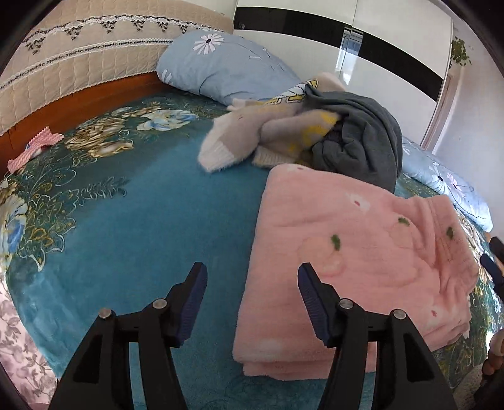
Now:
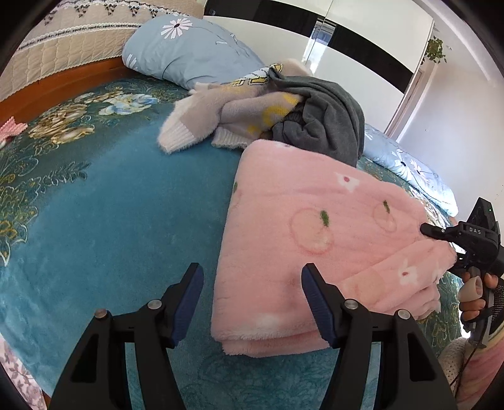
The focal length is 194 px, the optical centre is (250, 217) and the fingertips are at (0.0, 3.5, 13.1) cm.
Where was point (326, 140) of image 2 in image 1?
[365, 161]
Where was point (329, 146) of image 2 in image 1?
[369, 167]
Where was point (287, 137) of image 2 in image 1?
[327, 159]
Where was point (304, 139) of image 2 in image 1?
[344, 161]
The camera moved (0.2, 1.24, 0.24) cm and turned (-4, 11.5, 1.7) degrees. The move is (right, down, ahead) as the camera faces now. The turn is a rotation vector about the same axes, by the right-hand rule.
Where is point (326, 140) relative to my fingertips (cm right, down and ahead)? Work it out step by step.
Match in image 1: (365, 161)
Lens distortion: too large to triangulate
Estimated depth ≈ 26.5 cm
Right of the camera ≈ 11.6 cm
Down from the camera ≈ -11.8 cm
Offset = (right, down, depth) - fingertips = (11.6, -11.8, 26.5) - (0.0, 3.5, 13.1) = (11.6, -15.3, 13.4) cm
Would the fingertips close on that exact spot? no
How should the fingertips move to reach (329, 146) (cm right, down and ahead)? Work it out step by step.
Match in image 1: (369, 167)
Lens distortion: too large to triangulate
Estimated depth ≈ 26.7 cm
Right of the camera ≈ 12.2 cm
Down from the camera ≈ -11.0 cm
Offset = (right, down, depth) - fingertips = (12.2, -11.0, 26.7) - (0.0, 3.5, 13.1) = (12.2, -14.5, 13.6) cm
Would the fingertips close on that exact spot? no
